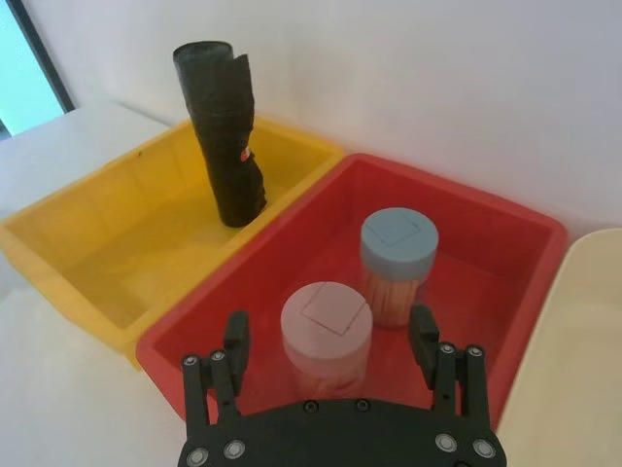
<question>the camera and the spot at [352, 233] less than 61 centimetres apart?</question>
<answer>Yes</answer>
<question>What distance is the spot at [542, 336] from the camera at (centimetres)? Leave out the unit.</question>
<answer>28.0</answer>
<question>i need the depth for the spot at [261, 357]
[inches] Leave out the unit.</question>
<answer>11.0</answer>
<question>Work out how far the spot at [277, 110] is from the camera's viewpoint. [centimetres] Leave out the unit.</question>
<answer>40.4</answer>
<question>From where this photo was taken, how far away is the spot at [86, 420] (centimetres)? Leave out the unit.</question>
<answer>25.7</answer>
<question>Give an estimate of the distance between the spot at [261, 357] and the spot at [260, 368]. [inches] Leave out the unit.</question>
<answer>0.3</answer>
